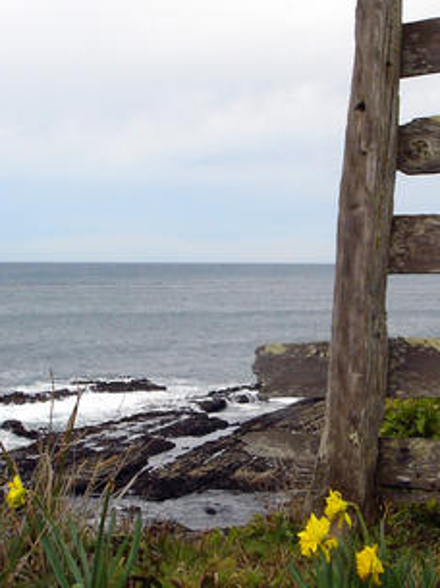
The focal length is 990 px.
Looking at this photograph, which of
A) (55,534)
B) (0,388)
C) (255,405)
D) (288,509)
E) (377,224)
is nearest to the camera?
(55,534)

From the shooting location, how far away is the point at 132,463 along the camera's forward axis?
46.2 ft

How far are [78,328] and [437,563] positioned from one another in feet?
175

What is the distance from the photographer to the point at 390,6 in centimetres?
511

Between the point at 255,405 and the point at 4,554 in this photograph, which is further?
the point at 255,405

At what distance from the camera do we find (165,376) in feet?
104

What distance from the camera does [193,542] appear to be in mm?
5824

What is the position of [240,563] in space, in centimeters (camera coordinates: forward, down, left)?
(506, 138, -11)

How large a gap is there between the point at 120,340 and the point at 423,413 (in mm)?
44343

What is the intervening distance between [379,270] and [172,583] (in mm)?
1850

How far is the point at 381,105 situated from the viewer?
504 centimetres

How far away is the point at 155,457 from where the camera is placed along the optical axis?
48.9 feet

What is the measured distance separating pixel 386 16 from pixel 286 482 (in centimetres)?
622

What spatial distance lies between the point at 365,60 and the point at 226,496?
7920mm

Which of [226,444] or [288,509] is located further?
[226,444]

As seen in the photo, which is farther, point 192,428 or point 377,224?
point 192,428

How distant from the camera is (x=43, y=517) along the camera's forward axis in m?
4.43

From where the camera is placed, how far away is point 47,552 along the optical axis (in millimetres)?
4114

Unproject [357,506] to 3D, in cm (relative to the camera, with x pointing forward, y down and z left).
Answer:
(497, 107, -70)

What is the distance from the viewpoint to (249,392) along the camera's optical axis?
25.9 metres

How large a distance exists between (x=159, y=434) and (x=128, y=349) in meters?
27.6

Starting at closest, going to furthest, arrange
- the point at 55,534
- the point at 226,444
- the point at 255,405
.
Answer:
the point at 55,534, the point at 226,444, the point at 255,405

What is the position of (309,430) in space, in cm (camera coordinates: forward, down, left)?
(560, 78, -51)
